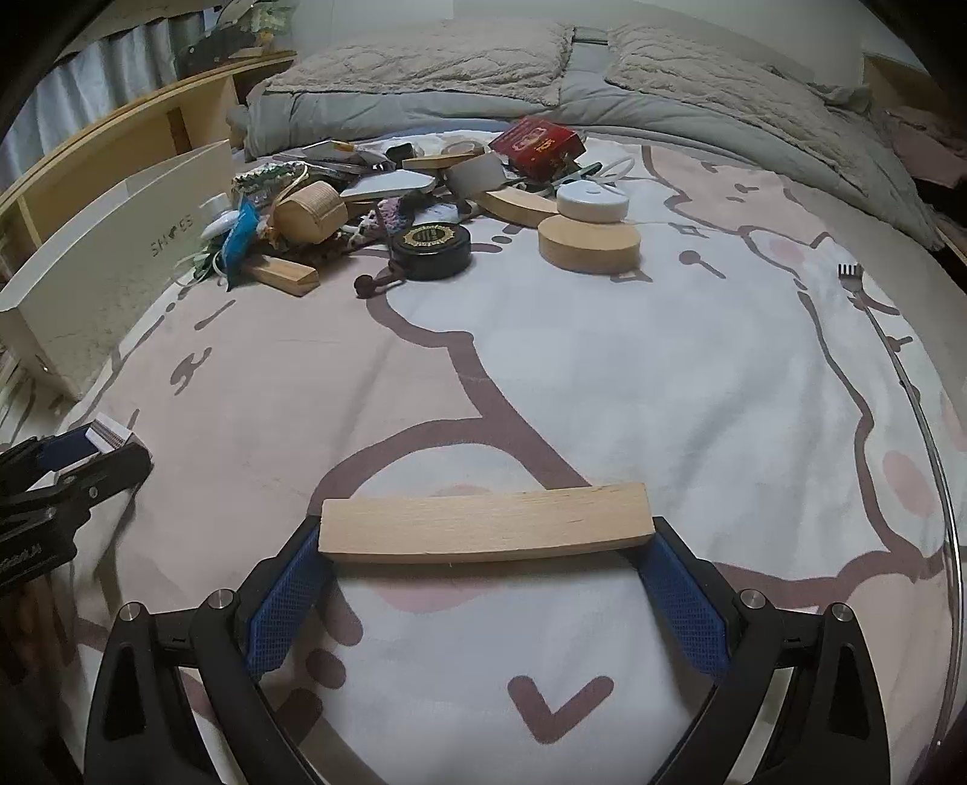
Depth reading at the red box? The distance between the lens and the red box is 10.2 in.
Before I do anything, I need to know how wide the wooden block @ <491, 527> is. The span of the wooden block @ <491, 527> from edge to edge is 0.7 in.
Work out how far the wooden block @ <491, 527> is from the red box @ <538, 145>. The vector from the wooden block @ <491, 527> to the red box @ <538, 145> has a length of 12.2 in.
